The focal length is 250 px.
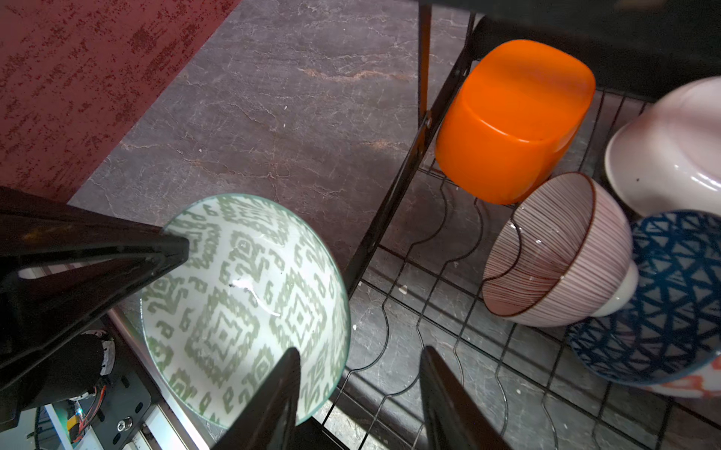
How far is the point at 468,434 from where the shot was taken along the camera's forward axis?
2.36 inches

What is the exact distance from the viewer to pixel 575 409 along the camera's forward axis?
7.86 inches

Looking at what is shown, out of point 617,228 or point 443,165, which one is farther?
point 443,165

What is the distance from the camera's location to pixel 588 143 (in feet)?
0.824

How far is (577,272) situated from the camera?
5.53 inches

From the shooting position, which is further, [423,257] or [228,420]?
[423,257]

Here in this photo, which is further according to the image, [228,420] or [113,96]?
[113,96]

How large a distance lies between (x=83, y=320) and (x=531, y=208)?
30.8cm

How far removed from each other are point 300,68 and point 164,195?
0.267 metres

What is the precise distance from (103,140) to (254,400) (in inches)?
23.76

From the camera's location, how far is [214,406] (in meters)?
0.142

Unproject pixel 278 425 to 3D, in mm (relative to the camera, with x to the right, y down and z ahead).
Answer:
(-23, 56, 74)

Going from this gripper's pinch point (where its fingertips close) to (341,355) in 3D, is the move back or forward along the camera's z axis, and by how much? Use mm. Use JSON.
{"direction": "forward", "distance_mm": 26}

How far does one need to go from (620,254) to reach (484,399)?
6.19 inches

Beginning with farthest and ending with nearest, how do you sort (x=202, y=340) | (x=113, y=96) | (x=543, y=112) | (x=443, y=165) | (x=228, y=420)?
(x=113, y=96) → (x=443, y=165) → (x=543, y=112) → (x=202, y=340) → (x=228, y=420)

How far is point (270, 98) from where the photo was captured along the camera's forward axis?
15.02 inches

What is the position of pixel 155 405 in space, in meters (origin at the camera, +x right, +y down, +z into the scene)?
(-0.223, 0.192, 0.281)

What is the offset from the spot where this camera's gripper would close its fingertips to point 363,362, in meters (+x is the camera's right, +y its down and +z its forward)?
(0.007, 0.082, 0.158)

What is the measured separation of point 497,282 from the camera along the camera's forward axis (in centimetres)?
22.8

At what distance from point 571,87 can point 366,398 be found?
0.296m

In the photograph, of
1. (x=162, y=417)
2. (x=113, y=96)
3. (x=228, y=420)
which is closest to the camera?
(x=228, y=420)

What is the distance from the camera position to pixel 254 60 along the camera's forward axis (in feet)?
1.357

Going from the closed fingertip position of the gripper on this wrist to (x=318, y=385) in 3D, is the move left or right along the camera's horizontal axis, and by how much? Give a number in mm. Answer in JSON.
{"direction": "left", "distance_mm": 20}

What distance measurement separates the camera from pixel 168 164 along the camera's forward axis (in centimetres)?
38.6

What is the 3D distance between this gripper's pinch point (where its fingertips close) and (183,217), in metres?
0.112

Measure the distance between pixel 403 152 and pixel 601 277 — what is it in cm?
21.7

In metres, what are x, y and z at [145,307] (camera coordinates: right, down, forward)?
(-0.117, 0.045, 0.140)
